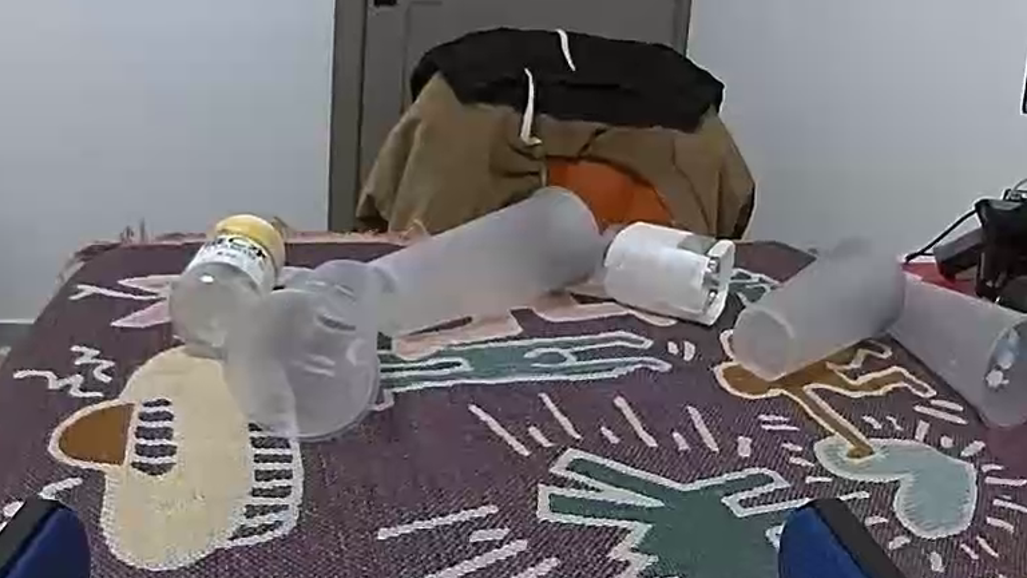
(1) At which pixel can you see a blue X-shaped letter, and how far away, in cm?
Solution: not in frame
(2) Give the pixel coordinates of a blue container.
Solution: blue container not found
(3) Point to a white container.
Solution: [671, 258]
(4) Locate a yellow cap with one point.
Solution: [254, 230]
